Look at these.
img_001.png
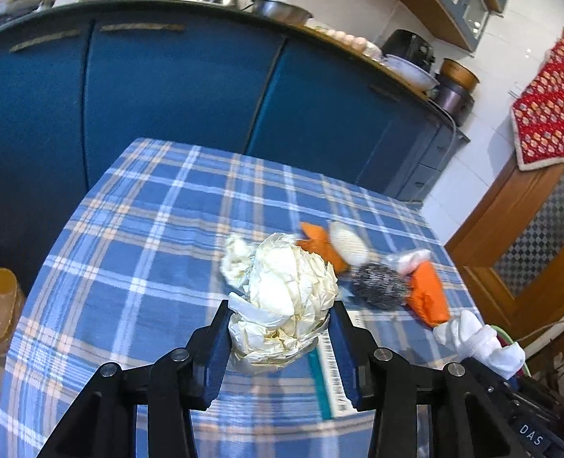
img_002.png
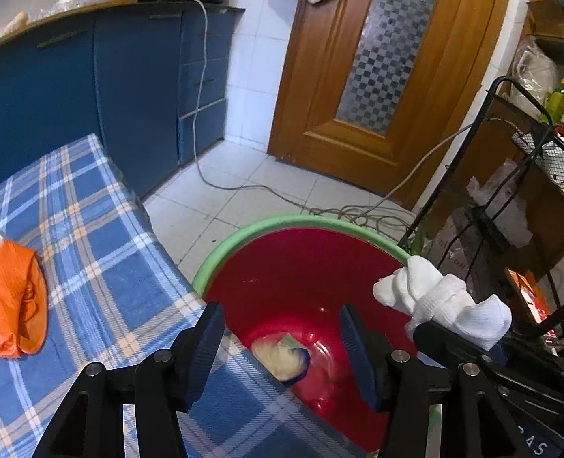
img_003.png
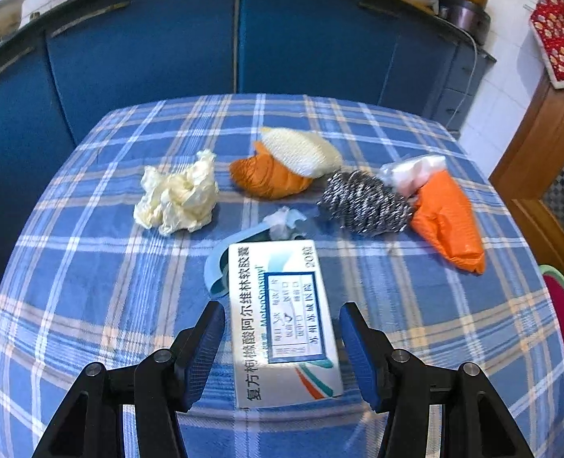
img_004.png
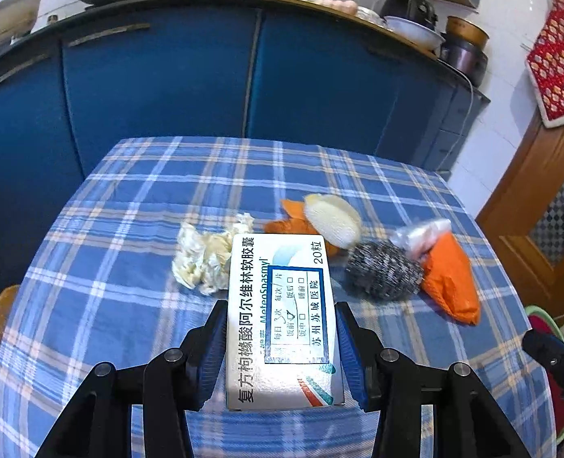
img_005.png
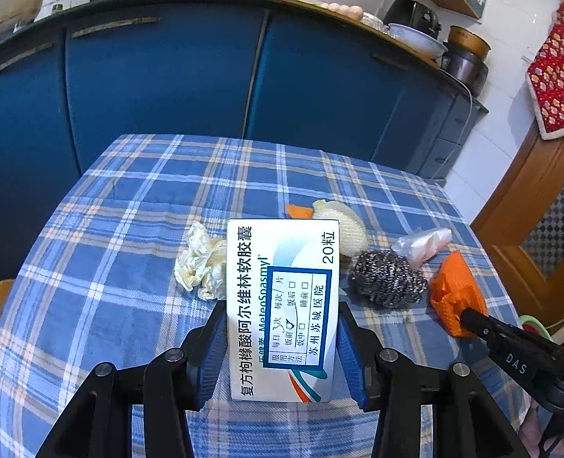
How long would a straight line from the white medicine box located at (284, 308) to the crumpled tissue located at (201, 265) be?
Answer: 73mm
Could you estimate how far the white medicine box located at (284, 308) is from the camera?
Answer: 103mm
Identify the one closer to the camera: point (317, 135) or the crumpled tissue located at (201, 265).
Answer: The crumpled tissue located at (201, 265)
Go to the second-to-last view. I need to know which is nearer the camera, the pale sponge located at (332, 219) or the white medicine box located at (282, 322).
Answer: The white medicine box
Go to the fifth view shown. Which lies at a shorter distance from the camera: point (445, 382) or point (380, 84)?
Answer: Point (445, 382)
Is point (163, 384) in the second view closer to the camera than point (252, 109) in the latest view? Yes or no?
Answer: Yes
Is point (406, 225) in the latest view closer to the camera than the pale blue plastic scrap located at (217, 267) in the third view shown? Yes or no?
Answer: No
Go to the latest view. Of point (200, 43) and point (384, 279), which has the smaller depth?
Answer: Point (384, 279)
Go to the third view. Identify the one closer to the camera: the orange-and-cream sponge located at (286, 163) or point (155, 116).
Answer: The orange-and-cream sponge located at (286, 163)
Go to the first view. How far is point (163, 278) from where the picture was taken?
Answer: 191mm
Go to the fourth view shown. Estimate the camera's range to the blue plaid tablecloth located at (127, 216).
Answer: 215mm
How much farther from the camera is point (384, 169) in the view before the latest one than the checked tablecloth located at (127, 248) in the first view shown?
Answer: 162mm
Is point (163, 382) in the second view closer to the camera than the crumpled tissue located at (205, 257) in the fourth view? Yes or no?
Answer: Yes
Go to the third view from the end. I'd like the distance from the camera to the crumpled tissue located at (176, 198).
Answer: 137mm
